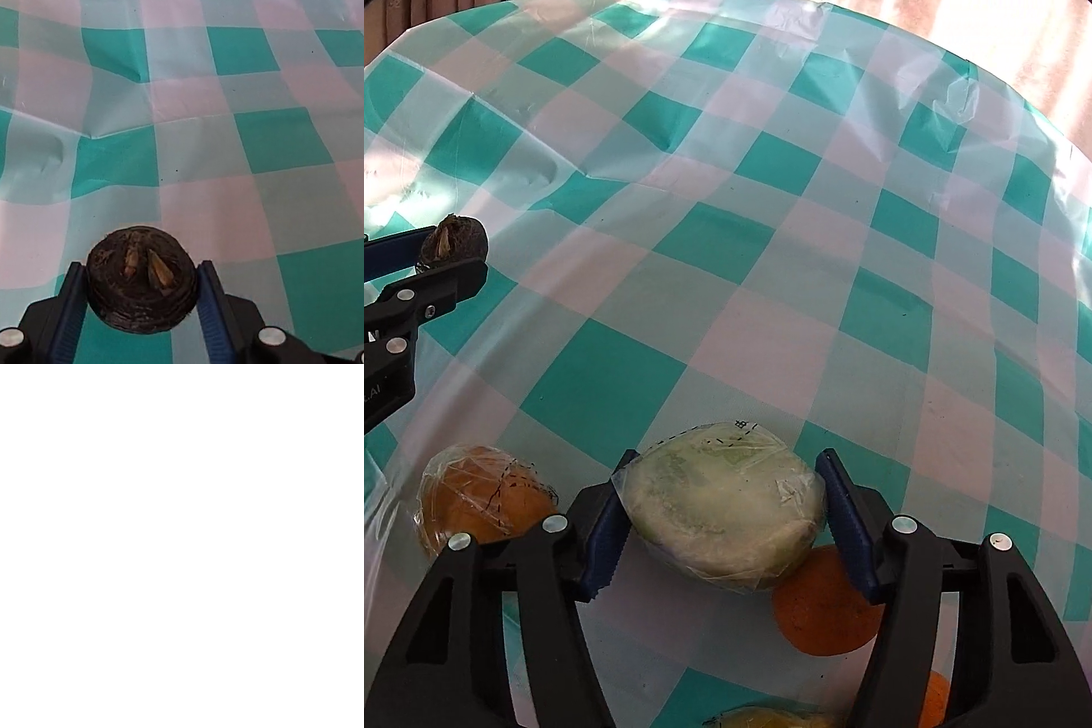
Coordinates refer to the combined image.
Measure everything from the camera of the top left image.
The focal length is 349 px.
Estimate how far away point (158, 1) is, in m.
0.29
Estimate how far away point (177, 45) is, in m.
0.29
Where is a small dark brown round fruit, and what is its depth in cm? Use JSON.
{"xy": [142, 278], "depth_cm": 10.5}
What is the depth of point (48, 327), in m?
0.08
